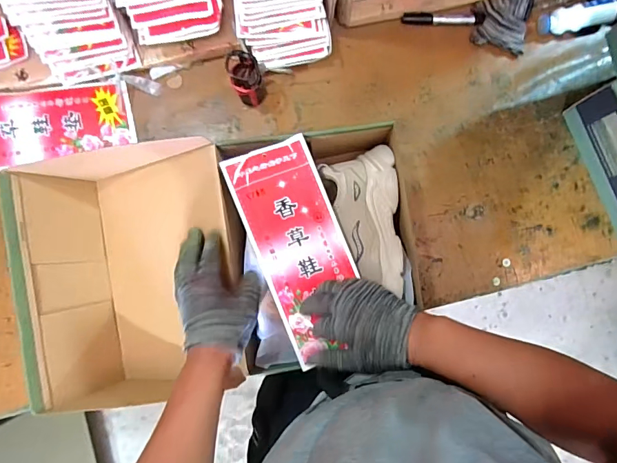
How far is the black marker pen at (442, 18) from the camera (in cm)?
70.0
